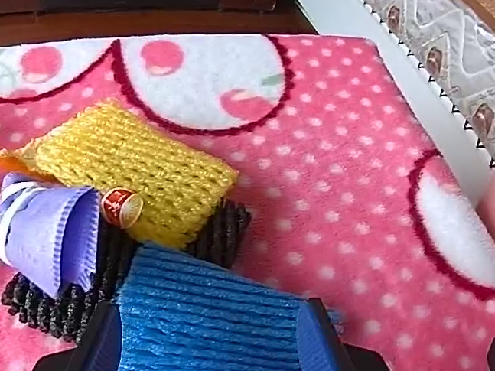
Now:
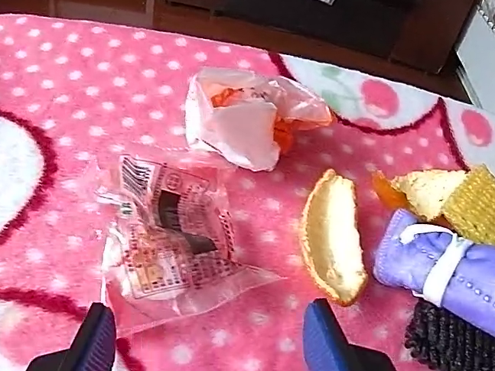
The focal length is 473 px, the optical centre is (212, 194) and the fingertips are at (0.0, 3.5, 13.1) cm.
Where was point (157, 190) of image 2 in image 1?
out of view
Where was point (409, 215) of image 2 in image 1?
[15, 177]
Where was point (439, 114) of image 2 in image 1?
[111, 57]
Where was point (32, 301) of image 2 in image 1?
out of view
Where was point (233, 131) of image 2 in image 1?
out of view
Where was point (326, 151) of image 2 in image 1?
out of view
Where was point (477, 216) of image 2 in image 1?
[74, 159]
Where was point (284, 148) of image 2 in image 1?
out of view
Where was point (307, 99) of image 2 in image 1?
out of view
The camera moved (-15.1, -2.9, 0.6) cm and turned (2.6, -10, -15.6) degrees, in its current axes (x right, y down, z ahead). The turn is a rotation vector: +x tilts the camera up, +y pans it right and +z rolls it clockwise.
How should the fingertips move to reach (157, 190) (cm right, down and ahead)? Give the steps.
Match in image 1: out of view, so can't triangulate
Depth ≈ 21.6 cm
Right of the camera = (x − centre x) × depth / focal length = (157 − 212) × 21.6 / 473 = -2.5 cm
Down from the camera = (y − centre y) × depth / focal length = (190 − 194) × 21.6 / 473 = -0.2 cm
From the fingertips = (right, down, depth) − fingertips = (-2.5, -0.2, 21.6) − (0.0, 3.5, 13.1) = (-2.5, -3.7, 8.5) cm
Would the fingertips close on that exact spot? no
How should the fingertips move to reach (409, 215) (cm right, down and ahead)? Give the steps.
Match in image 1: (15, 177)
Lens distortion: too large to triangulate
Depth ≈ 21.9 cm
Right of the camera ≈ 9.7 cm
Down from the camera ≈ 1.0 cm
From the fingertips = (right, down, depth) − fingertips = (9.7, 1.0, 21.9) − (0.0, 3.5, 13.1) = (9.7, -2.5, 8.8) cm
Would the fingertips close on that exact spot? no
